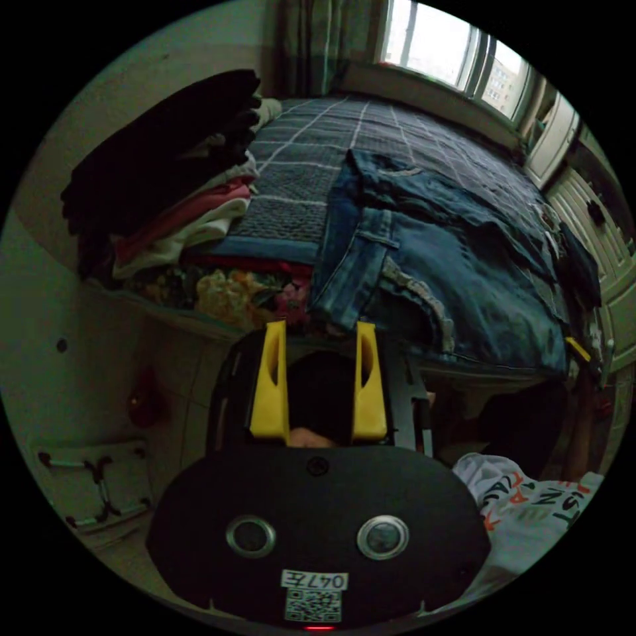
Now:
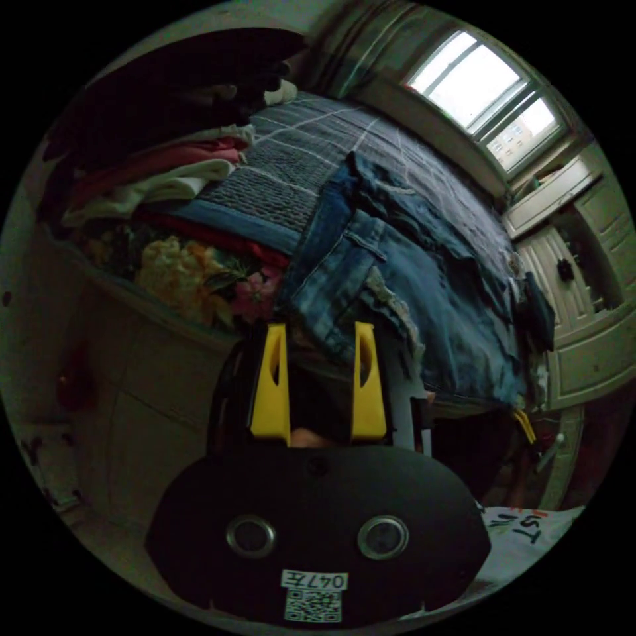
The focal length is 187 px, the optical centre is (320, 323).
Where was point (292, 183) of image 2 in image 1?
[302, 199]
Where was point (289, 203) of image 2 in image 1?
[302, 219]
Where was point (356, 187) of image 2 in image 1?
[359, 185]
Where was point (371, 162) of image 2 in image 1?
[371, 153]
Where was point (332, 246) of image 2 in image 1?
[347, 247]
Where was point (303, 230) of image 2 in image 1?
[320, 240]
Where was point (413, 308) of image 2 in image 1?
[435, 285]
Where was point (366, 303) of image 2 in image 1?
[387, 290]
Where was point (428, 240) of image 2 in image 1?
[443, 215]
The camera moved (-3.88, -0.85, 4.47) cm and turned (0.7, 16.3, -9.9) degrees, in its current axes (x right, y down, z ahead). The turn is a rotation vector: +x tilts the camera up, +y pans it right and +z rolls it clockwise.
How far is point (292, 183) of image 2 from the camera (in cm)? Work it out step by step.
Match in image 1: (302, 199)
Lens distortion: too large to triangulate
Depth ≈ 30.9 cm
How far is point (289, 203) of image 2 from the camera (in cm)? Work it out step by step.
Match in image 1: (302, 219)
Lens distortion: too large to triangulate
Depth ≈ 28.3 cm
